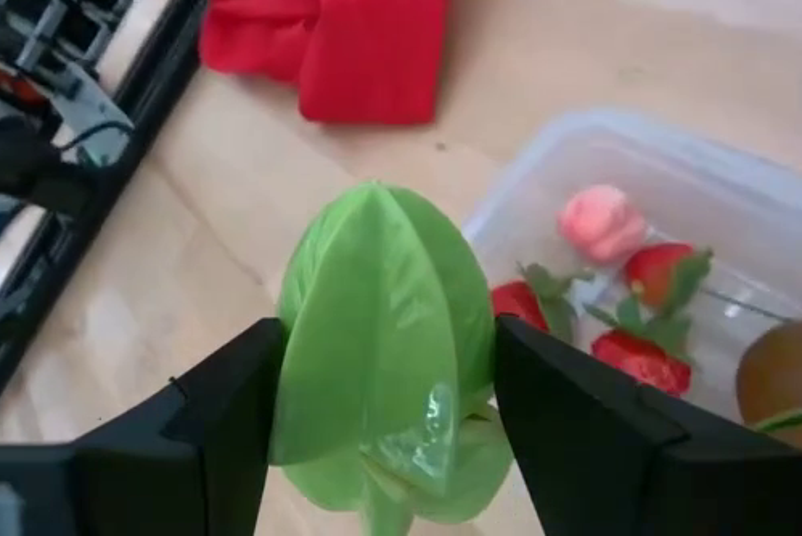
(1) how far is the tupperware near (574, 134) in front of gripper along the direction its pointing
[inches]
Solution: 5.9in in the pointing direction.
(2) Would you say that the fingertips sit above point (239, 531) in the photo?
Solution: Yes.
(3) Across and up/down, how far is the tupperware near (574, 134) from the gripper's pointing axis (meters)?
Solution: Move the gripper 0.102m to the right and 0.021m up.
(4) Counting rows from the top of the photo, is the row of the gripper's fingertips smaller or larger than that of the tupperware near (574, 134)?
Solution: The row number is larger for the gripper's fingertips.
